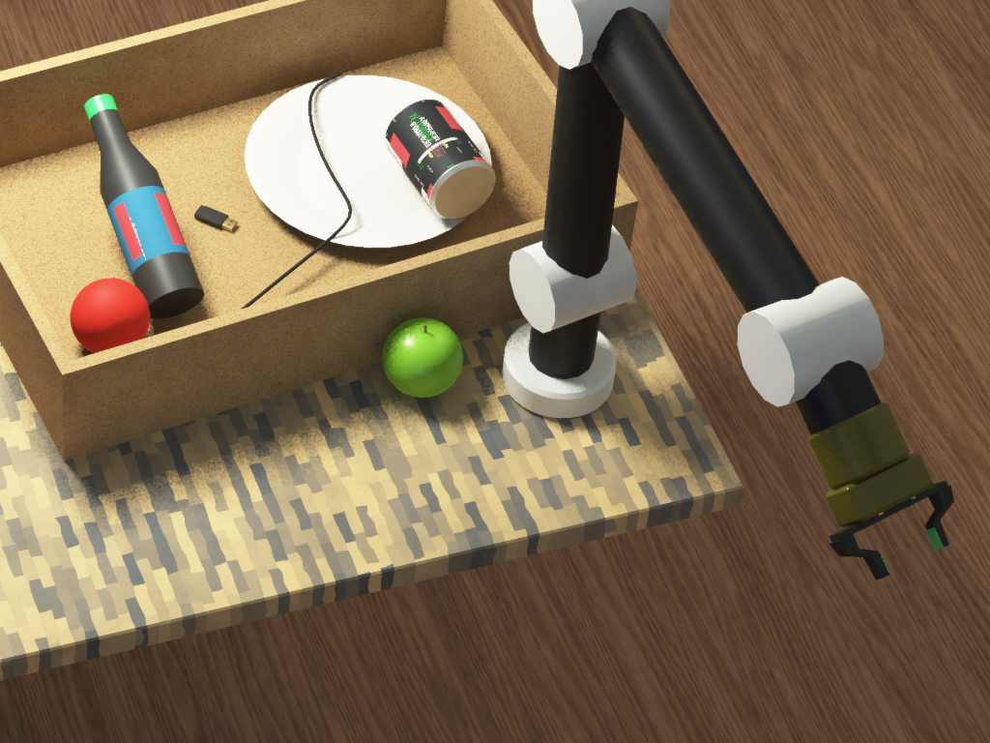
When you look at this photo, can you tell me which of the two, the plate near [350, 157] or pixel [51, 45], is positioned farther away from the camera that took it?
pixel [51, 45]
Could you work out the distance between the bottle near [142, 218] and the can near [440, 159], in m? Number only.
0.30
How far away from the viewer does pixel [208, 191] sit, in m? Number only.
3.28
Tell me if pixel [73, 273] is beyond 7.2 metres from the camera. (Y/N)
N
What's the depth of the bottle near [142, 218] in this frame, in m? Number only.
3.14
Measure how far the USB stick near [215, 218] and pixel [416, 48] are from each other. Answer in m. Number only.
0.34
